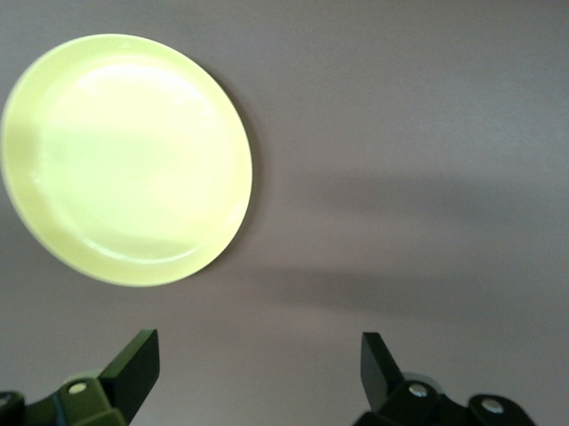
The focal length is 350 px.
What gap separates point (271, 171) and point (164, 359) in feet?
0.657

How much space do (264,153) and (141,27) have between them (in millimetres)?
124

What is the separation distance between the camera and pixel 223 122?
0.249 metres

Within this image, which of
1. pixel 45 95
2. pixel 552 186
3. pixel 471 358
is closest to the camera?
pixel 45 95

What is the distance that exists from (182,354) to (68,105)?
0.227 metres

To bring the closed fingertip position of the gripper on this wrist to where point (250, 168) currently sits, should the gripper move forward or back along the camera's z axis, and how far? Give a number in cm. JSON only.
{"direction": "forward", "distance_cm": 9.1}

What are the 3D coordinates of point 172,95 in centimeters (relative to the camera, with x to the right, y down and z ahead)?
(-8.2, -8.6, 24.7)

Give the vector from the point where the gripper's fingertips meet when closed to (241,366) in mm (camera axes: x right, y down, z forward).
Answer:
(-31, 80, 150)

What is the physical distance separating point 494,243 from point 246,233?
8.01 inches

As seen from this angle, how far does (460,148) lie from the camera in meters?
0.261

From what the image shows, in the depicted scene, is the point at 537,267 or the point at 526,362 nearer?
the point at 537,267

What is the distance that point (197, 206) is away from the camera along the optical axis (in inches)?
10.65

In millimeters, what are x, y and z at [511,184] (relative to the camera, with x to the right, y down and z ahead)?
(176, -24, 268)

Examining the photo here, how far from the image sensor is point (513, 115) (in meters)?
0.255

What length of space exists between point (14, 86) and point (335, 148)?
0.246 metres

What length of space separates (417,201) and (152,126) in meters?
0.212

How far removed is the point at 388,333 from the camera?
11.91 inches

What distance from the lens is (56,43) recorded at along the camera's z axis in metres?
0.248

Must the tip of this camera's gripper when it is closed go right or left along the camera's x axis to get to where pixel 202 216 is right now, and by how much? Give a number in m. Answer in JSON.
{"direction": "left", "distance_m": 0.056}

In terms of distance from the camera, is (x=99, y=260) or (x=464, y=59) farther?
(x=99, y=260)

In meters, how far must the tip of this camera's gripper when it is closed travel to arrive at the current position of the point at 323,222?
0.132

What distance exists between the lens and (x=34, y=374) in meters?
0.320

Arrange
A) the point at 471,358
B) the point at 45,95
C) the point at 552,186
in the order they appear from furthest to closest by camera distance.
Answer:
the point at 471,358
the point at 552,186
the point at 45,95

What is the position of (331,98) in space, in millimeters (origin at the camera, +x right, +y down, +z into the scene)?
(33, -85, 254)

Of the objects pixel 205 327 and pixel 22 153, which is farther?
pixel 205 327

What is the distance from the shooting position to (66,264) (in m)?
0.292

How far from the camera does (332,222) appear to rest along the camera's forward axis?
27.8 cm
